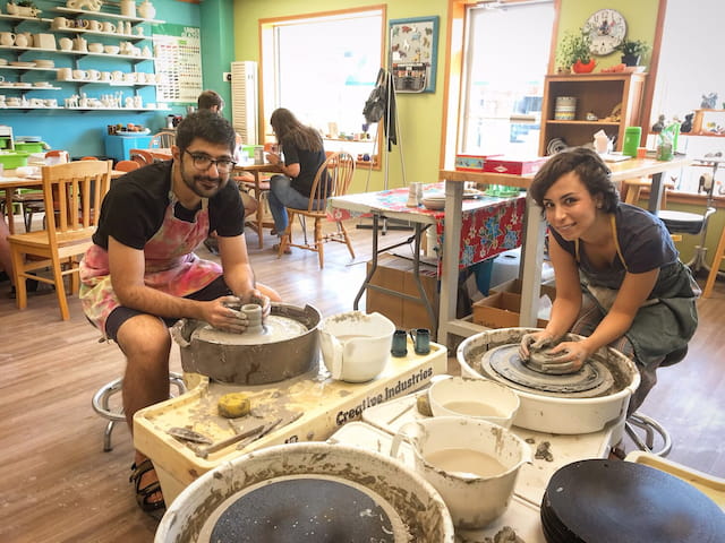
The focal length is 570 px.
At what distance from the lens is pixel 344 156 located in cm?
479

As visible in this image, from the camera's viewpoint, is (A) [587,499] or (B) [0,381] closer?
(A) [587,499]

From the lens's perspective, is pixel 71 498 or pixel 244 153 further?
pixel 244 153

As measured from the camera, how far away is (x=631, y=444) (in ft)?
7.07

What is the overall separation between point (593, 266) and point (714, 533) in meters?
1.10

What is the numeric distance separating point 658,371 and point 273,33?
631 cm

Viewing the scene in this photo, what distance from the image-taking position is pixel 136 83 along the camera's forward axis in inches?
267

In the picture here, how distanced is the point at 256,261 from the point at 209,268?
2600 millimetres

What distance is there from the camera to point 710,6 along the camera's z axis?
4.19 meters

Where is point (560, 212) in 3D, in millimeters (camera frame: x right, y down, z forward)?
(510, -153, 1469)

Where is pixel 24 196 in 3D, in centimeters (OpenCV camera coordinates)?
(-250, -56, 420)

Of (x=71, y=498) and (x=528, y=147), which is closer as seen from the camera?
(x=71, y=498)

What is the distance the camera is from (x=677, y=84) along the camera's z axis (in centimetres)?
438

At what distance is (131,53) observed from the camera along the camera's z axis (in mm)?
6695

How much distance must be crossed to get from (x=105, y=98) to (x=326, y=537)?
6.98 meters

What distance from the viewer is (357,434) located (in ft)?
3.51

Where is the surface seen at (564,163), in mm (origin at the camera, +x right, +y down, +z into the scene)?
(517, -277, 1456)

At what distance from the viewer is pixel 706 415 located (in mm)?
2332

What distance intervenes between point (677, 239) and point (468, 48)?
9.68 ft

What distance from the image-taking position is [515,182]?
2348 millimetres

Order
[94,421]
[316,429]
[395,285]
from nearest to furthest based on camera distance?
1. [316,429]
2. [94,421]
3. [395,285]

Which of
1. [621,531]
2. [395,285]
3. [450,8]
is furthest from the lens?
[450,8]

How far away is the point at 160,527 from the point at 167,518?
0.01 m
